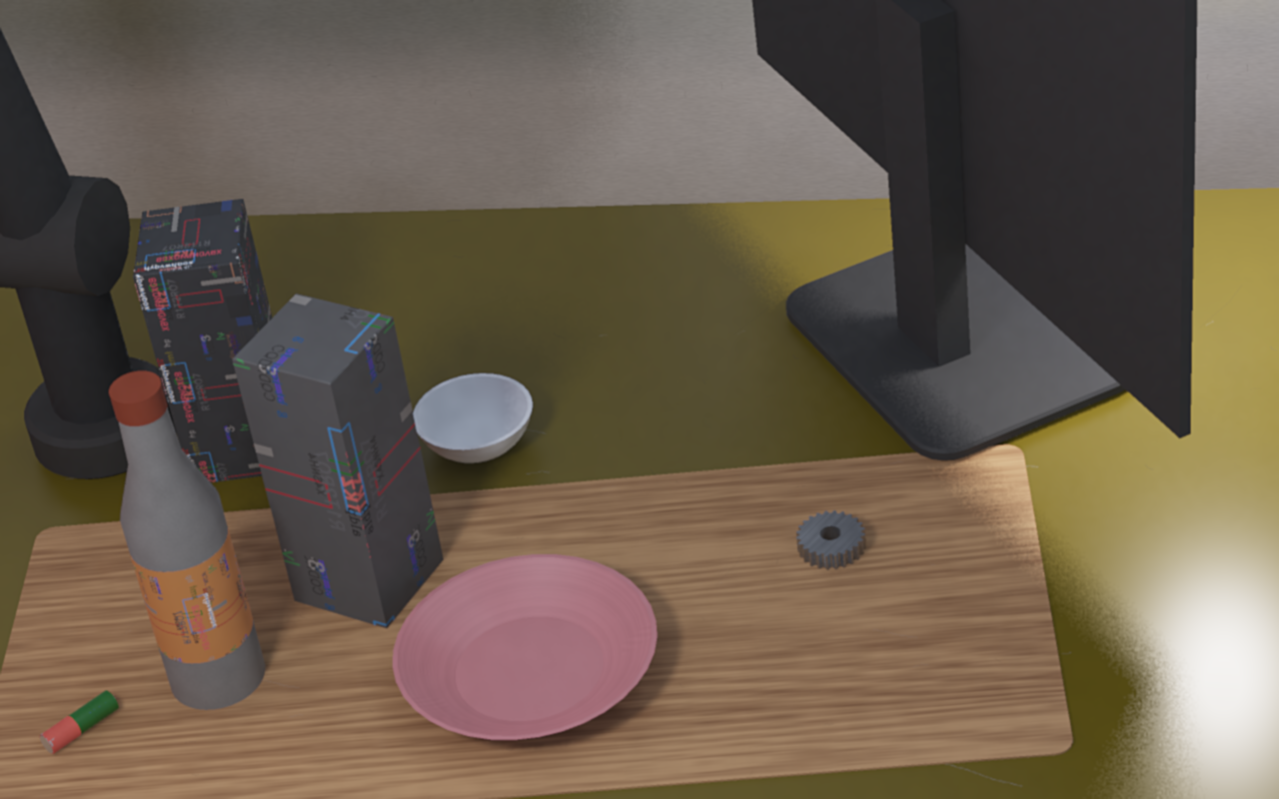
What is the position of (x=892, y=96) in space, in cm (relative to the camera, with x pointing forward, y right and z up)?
(177.7, 16.3, 19.6)

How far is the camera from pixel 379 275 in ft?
6.71

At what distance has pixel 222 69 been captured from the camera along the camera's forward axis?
220.7cm

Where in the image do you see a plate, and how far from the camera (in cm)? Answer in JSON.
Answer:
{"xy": [525, 646], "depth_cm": 170.6}

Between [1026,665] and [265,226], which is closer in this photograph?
[1026,665]

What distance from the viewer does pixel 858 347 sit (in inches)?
74.60

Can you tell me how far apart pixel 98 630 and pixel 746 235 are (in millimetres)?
570

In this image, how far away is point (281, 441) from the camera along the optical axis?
1673 millimetres

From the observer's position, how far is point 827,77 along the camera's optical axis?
1.93 m

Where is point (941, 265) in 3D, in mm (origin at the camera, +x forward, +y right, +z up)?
(1818, 199, 89)

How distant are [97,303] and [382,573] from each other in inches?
11.50

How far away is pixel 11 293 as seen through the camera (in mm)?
2082

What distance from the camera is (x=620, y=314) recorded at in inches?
77.74

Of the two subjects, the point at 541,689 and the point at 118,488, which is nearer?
the point at 541,689

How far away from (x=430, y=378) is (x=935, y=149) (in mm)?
408

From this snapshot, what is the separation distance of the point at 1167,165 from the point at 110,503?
0.76m

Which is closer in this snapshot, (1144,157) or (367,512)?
(1144,157)

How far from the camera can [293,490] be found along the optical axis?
1697 mm
